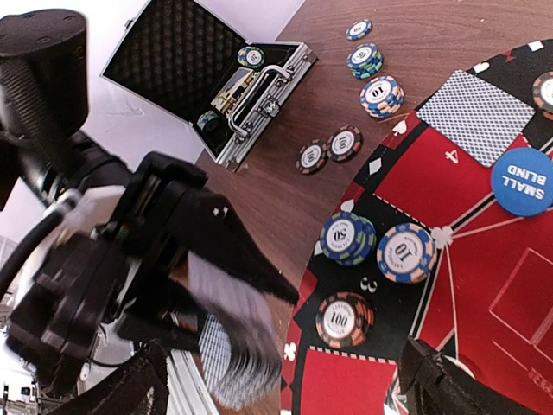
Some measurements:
> The spot at <291, 104> — depth? [metres]
0.376 m.
> What depth would a depth sensor at the camera report for the spot at <249, 275>? [metres]
0.138 m.
> Looking at this photo, would you say the spot at <179, 130> is nearer to the camera than the spot at <414, 289>? (yes/no)
No.
> closest to cam between the spot at <526, 140> and the spot at <507, 36>?
The spot at <526, 140>.
